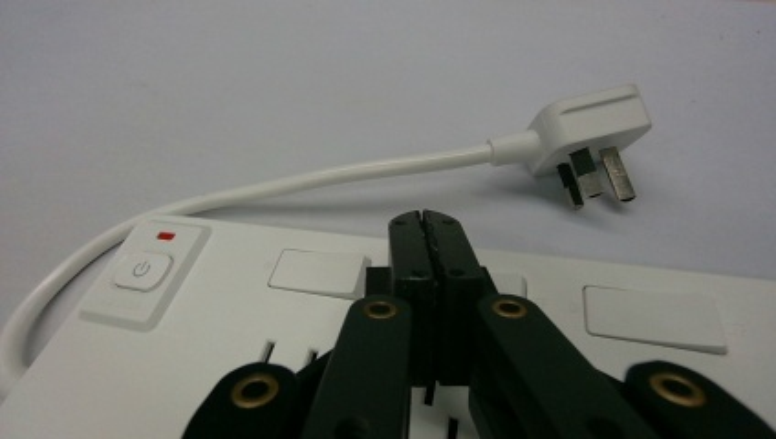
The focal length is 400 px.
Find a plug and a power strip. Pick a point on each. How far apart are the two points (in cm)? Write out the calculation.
Plug: at (586, 127), depth ≈ 13.2 cm
Power strip: at (216, 297), depth ≈ 11.8 cm
Offset across the image ≈ 12.9 cm
Depth offset = 13.2 - 11.8 = 1.4 cm
Total distance = √(offset across the image² + depth offset²) = √(12.9² + 1.4²) = 13.0 cm
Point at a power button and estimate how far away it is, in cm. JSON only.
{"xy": [143, 267], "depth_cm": 12.6}
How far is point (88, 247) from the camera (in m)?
0.164
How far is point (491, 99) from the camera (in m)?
0.198
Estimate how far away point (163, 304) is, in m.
0.118
